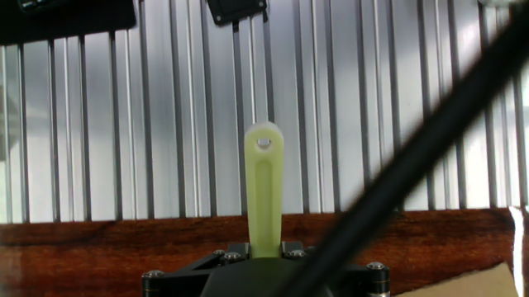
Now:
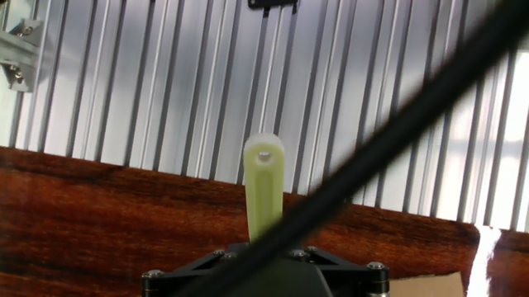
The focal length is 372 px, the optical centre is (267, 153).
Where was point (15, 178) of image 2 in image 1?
[5, 255]
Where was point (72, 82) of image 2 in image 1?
[44, 139]
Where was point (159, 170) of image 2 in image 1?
[156, 217]
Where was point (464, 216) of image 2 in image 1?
[498, 200]
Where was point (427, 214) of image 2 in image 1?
[457, 206]
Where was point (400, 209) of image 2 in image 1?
[426, 208]
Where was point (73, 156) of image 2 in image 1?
[62, 220]
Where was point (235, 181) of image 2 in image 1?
[240, 212]
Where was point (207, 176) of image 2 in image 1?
[208, 214]
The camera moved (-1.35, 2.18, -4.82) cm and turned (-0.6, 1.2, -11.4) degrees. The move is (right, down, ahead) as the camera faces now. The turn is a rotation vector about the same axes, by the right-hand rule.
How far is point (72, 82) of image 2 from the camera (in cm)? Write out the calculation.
In image 1: (44, 139)
Lens distortion: small
Without the rotation = (44, 139) rotated by (0.6, -1.2, 11.4) degrees = (41, 90)
Shift in x = 41 - 72 = -31 px
Pixels from centre = 41 - 267 = -226 px
Depth = (focal length × move right - pixels from centre × move ahead) / shift = (372 × (-1.35) - (-226) × (-4.82)) / (-31) = (-502.2 - 1089.32) / (-31) = -1591.52 / (-31) = 51.3 cm
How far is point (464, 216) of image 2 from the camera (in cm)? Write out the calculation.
In image 1: (498, 200)
Lens distortion: small
Without the rotation = (498, 200) rotated by (0.6, -1.2, 11.4) degrees = (474, 239)
Shift in y = 239 - 216 = 23 px
Pixels from centre = 239 - 153 = 86 px
Depth = (focal length × move down - pixels from centre × move ahead) / shift = (372 × 2.18 - 86 × (-4.82)) / 23 = (810.96 - (-414.52)) / 23 = 1225.48 / 23 = 53.3 cm
